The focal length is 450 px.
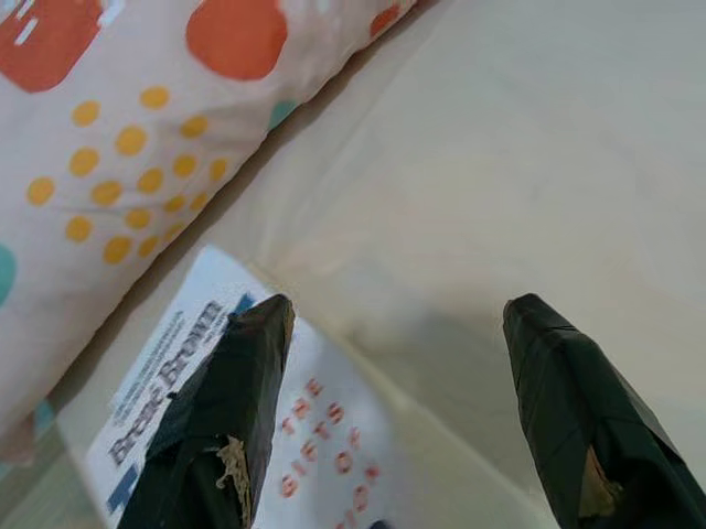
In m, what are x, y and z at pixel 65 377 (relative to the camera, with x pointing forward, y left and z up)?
(0.279, 0.180, -0.074)

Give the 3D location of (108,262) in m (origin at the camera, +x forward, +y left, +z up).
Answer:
(0.267, 0.146, -0.002)

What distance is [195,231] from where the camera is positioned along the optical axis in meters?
0.30

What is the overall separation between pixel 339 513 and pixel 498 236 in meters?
0.13

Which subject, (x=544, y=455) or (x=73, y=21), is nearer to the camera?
(x=544, y=455)

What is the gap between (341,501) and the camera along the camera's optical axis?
0.522ft

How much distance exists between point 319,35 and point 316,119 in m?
0.05

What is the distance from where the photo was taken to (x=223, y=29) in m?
0.25

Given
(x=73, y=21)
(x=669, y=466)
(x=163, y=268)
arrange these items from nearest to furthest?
1. (x=669, y=466)
2. (x=73, y=21)
3. (x=163, y=268)

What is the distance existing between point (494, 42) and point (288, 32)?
12.8 cm

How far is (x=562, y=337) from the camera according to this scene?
0.08 metres

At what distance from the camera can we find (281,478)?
0.556ft

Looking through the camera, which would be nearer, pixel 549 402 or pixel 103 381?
pixel 549 402

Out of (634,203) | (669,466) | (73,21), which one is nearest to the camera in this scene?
(669,466)

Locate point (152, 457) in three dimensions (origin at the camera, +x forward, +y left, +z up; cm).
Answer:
(6.4, 2.9, -2.9)

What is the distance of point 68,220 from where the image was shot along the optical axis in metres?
0.24

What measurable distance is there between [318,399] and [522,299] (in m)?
0.11

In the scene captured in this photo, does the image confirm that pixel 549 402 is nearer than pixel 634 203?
Yes

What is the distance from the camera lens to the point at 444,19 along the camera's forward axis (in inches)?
12.23

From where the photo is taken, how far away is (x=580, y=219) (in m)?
0.19

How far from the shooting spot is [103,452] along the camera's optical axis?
224 mm

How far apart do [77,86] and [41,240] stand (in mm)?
82

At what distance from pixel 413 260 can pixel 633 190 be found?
3.94 inches
